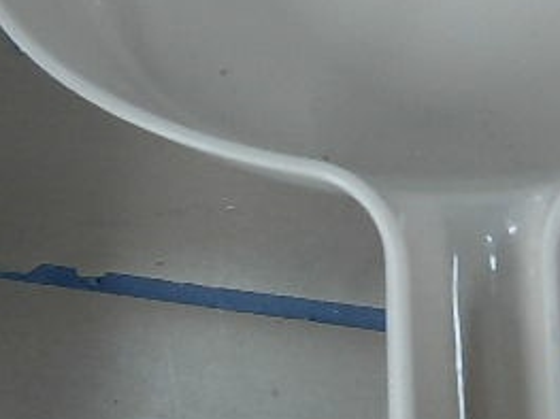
From the viewpoint of this photo, the point at (99, 364) is four hundred seventy-five millimetres away.
Seen from the camera, the point at (450, 149) lies at a depth of two hundred thirty-six millimetres.
Taking depth into account, the point at (441, 137) and the point at (99, 364) are two hundred eighty-two millimetres apart.
